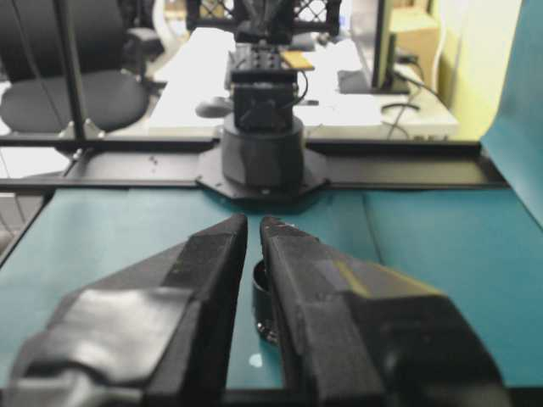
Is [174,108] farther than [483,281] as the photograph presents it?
Yes

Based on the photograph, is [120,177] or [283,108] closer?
[283,108]

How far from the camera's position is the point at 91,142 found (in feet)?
3.11

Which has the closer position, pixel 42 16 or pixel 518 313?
pixel 518 313

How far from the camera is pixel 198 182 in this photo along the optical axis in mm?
818

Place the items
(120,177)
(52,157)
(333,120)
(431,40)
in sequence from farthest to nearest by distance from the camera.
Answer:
(431,40), (333,120), (52,157), (120,177)

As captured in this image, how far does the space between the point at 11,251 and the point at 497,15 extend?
1.55 m

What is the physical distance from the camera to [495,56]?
1649mm

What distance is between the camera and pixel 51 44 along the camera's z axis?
1815 mm

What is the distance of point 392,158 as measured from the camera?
0.95 metres

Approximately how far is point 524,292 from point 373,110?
2.424 ft

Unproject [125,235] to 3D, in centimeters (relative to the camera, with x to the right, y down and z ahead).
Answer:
(-20.8, 1.0, 70.8)

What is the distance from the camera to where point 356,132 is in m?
1.19

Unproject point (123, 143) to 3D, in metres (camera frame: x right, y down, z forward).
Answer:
(-0.286, -0.152, 0.954)

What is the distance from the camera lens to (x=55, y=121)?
5.331 ft

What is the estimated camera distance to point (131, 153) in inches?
37.30

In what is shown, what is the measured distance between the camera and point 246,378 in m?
0.49

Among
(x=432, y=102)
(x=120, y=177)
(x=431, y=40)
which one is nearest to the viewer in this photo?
(x=120, y=177)

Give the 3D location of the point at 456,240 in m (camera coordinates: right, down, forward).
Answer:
(0.236, 0.017, 0.716)

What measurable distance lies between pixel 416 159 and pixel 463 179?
0.10 metres

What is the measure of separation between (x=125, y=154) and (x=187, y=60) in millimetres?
835

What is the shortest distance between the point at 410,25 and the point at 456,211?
4.552ft

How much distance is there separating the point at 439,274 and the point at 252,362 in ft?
0.89
